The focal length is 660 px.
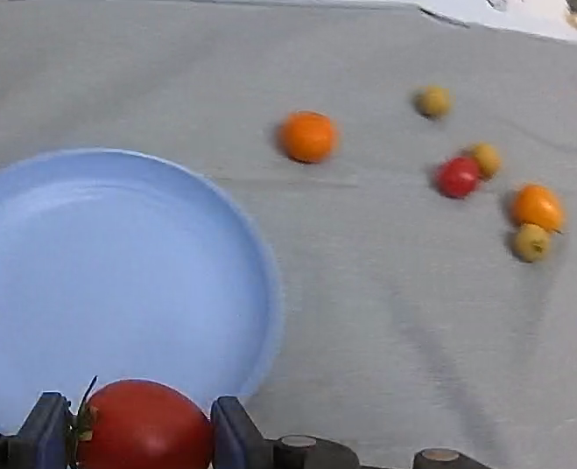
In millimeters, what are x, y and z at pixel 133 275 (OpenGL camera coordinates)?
(-90, -24, -371)

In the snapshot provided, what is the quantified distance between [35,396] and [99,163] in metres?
0.15

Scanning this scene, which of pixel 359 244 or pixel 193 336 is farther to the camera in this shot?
pixel 359 244

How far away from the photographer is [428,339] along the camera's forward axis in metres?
0.40

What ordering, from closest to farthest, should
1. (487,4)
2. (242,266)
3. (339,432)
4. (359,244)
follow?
(339,432) < (242,266) < (359,244) < (487,4)

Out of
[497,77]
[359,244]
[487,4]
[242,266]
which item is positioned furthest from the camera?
[487,4]

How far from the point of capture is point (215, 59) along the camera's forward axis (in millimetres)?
505

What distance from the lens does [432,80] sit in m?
0.55

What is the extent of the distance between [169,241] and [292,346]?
9.7 centimetres

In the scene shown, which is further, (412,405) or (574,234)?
(574,234)

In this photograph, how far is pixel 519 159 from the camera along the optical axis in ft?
1.70

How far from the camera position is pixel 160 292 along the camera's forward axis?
0.37m

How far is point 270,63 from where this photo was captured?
516 mm

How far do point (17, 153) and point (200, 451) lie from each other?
1.104ft

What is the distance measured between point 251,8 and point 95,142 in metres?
0.21

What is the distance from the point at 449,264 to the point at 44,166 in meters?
0.28

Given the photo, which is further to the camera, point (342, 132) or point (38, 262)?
point (342, 132)

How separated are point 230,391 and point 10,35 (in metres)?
0.34

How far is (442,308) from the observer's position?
41.6 cm

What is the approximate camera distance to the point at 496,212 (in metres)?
0.48

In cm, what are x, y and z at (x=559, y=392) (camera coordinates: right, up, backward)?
(18.4, -10.0, -39.8)

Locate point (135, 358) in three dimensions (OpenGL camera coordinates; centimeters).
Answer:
(-8.2, -6.8, -34.2)

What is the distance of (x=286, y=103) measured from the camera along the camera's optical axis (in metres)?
0.49
